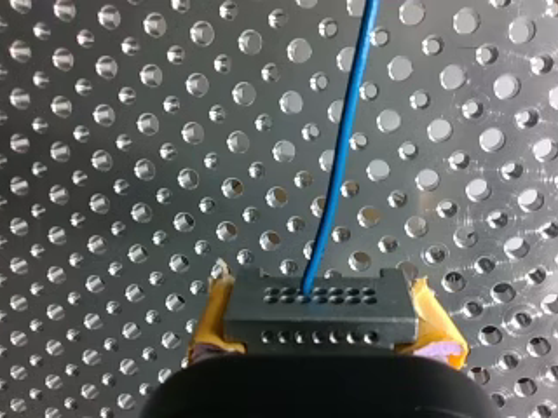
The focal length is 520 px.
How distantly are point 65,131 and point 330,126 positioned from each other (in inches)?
4.64

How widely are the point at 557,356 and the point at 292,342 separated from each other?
15.0 centimetres

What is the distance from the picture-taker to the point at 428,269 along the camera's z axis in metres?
0.22

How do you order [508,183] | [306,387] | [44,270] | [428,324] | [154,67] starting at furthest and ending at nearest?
1. [44,270]
2. [154,67]
3. [508,183]
4. [428,324]
5. [306,387]

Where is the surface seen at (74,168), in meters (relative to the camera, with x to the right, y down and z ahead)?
(-0.092, -0.018, 0.243)

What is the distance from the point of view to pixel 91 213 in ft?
0.81

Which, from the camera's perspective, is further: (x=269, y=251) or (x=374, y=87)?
(x=269, y=251)

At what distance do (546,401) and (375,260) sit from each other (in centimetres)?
9.7

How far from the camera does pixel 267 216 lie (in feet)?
0.75

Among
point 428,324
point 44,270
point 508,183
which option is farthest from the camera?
point 44,270

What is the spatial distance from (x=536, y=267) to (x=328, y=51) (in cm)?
12.0

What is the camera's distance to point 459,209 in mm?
209

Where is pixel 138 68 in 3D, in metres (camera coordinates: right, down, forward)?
(-0.058, -0.058, 0.225)

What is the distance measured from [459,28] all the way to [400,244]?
8.7 centimetres

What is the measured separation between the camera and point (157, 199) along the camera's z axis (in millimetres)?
239

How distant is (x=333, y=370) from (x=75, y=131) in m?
0.19

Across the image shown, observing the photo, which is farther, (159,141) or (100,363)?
(100,363)

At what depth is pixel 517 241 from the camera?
207 millimetres

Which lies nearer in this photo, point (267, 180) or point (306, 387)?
point (306, 387)

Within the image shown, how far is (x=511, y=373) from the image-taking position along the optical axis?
0.22m

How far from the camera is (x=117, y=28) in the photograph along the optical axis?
0.733ft

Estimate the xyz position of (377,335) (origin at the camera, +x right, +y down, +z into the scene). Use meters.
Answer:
(0.023, 0.029, 0.120)

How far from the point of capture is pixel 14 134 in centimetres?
24.6
